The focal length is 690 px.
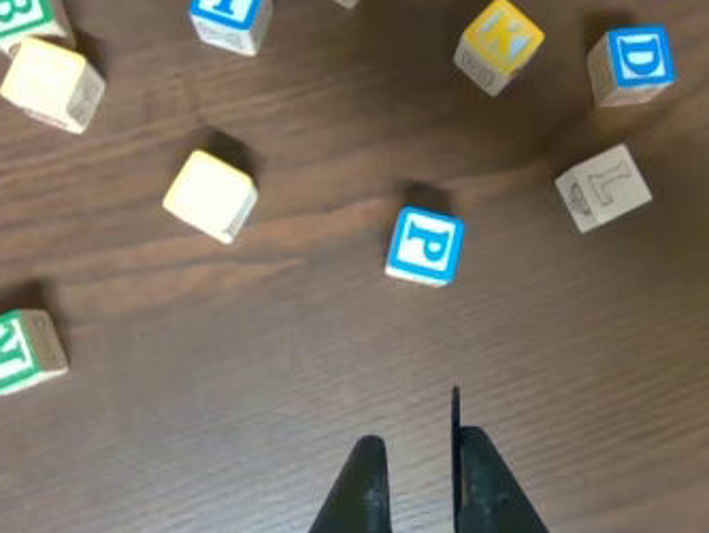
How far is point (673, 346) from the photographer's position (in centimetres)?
34.6

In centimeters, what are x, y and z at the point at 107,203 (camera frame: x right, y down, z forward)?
(-12.0, -3.1, 34.8)

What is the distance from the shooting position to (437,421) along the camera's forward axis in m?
0.339

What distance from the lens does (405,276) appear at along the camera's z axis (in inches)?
12.94

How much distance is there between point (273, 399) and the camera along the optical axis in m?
0.339

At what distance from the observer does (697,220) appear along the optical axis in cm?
35.5

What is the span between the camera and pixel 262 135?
0.354m

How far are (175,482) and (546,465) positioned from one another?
0.178 metres

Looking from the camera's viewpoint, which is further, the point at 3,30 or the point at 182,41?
the point at 182,41

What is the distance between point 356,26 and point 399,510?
24.6cm

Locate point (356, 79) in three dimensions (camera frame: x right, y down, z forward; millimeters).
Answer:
(2, -97, 359)

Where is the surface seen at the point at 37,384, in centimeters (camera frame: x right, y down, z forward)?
(-14.8, 5.5, 33.7)

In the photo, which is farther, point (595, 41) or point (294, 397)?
point (595, 41)

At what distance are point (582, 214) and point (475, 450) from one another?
10.82 inches

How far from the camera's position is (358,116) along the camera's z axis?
14.04 inches

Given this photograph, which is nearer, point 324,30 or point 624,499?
point 624,499

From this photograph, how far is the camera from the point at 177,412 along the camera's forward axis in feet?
1.105

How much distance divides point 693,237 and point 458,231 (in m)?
0.136

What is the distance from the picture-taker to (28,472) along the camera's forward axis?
332 millimetres

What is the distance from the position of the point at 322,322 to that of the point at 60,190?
143mm

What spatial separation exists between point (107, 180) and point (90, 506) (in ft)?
0.505
